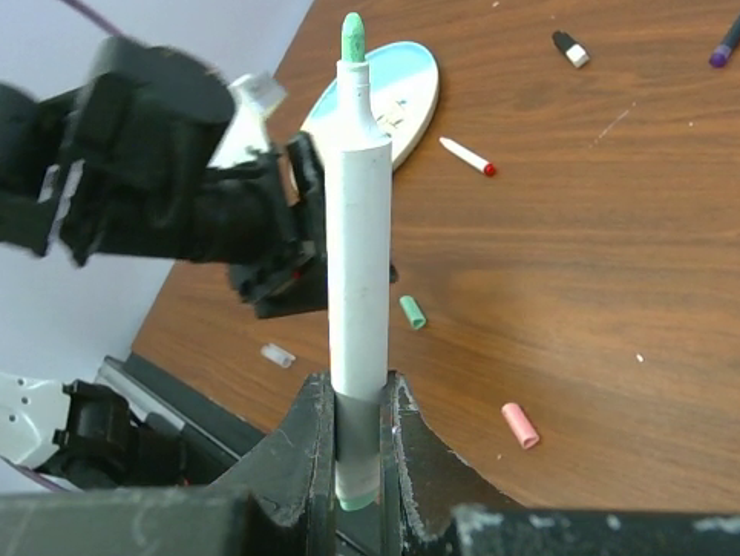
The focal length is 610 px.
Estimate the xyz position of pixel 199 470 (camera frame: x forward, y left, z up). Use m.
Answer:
(0.593, 0.171, -0.194)

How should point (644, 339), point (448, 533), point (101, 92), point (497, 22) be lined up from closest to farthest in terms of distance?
1. point (448, 533)
2. point (101, 92)
3. point (644, 339)
4. point (497, 22)

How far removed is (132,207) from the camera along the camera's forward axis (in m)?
0.329

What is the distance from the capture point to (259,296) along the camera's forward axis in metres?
0.409

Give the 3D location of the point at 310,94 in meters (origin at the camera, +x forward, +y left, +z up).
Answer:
(0.815, 0.079, 0.243)

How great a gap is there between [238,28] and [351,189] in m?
0.885

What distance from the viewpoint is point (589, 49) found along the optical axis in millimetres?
521

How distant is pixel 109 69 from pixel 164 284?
1.978ft

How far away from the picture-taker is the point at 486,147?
1.794 ft

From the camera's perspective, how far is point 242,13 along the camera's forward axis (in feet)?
2.960

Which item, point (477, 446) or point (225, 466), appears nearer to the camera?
point (477, 446)

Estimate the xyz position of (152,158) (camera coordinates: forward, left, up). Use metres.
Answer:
(0.306, 0.110, 0.060)

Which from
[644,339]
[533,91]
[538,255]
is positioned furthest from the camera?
[533,91]

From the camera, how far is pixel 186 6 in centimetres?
84.6

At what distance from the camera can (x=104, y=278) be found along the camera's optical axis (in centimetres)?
81.9

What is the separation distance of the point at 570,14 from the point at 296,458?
0.570 meters

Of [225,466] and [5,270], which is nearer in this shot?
[225,466]

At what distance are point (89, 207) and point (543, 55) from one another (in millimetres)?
417

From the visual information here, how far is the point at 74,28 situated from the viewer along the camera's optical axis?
29.82 inches

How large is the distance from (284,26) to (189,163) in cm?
72.0

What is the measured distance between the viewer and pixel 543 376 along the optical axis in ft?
1.342

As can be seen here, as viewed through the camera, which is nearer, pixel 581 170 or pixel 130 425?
pixel 581 170
